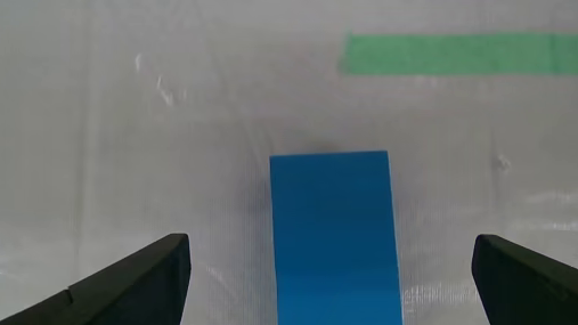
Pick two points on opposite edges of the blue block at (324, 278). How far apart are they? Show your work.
Physical size ~ 3.8 cm
Edges: (277, 281), (397, 274)
Size in pixels = sqrt((397 - 277)**2 + (281 - 274)**2) = 120 px
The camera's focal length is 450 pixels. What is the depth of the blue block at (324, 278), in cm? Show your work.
Distance from the camera = focal length * physical size / size in pixels = 450 * 3.8 / 120 = 14.2 cm
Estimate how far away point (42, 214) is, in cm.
18.0
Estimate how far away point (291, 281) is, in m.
0.143
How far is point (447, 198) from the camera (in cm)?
18.5
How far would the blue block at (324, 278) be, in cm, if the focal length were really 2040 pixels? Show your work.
Distance from the camera = focal length * physical size / size in pixels = 2040 * 3.8 / 120 = 64.6 cm
